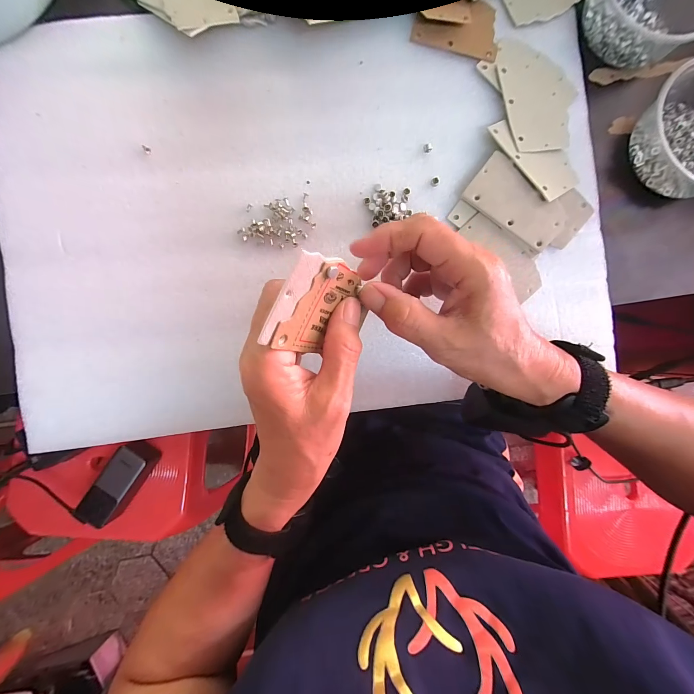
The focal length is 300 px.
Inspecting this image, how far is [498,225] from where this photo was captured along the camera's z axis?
0.267 metres

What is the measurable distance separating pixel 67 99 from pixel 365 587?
0.451 m

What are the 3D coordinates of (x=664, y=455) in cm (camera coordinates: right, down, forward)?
(20.9, 7.1, 20.0)

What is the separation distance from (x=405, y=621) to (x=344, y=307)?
0.184m

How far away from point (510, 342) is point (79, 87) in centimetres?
40.1

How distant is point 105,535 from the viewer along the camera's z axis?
52.6 centimetres

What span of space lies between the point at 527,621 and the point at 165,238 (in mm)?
368

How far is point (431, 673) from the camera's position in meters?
0.155

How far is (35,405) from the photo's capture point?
253mm

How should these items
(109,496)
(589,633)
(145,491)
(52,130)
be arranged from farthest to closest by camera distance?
(145,491) → (109,496) → (52,130) → (589,633)

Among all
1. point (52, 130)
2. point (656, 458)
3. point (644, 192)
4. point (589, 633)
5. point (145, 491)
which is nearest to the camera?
point (589, 633)

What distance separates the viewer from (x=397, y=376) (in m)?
0.275

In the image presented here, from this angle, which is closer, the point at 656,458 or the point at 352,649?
the point at 352,649

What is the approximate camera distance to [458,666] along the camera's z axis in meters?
0.158

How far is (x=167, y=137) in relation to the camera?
268mm

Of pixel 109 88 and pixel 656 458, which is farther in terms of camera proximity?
pixel 109 88

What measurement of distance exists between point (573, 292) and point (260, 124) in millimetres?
322

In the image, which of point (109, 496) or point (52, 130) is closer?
point (52, 130)

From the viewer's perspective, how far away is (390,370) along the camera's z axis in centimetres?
27.4

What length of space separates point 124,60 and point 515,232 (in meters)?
0.372

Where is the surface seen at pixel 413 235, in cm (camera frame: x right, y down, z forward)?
(3.8, -6.3, 17.2)

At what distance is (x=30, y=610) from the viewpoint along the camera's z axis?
980 mm

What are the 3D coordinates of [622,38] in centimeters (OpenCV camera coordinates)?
(24.3, -27.2, 26.8)
